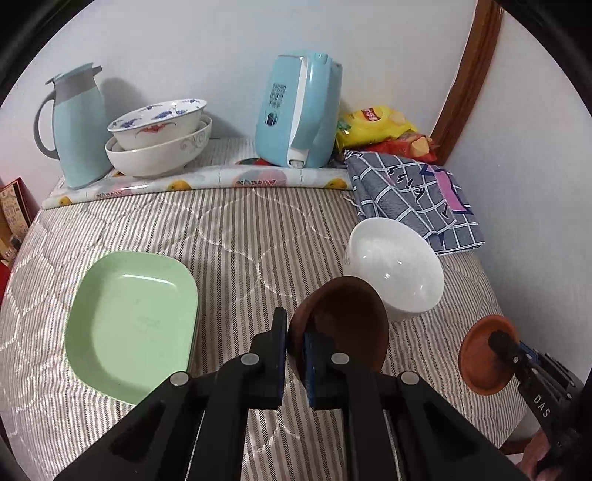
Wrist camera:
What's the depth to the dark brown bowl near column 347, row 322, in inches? It's roughly 5.3 in from the lens.
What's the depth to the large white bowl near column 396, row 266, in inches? It's roughly 10.3 in from the lens.
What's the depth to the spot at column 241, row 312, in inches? It's roughly 8.7 in from the lens.
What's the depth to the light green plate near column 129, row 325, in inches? It's roughly 6.9 in from the lens.
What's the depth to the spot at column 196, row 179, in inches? It's roughly 11.8 in from the lens.
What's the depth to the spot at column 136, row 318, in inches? It's roughly 7.1 in from the lens.
